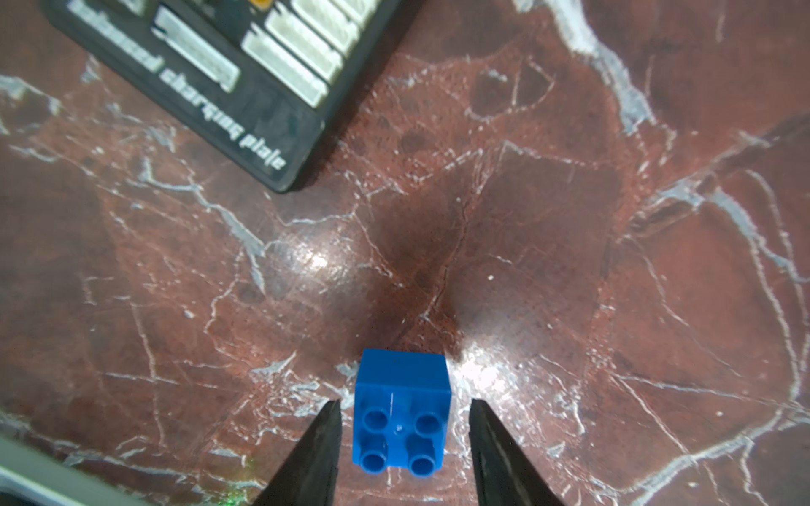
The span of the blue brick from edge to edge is 3 cm.
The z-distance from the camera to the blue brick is 9 cm.
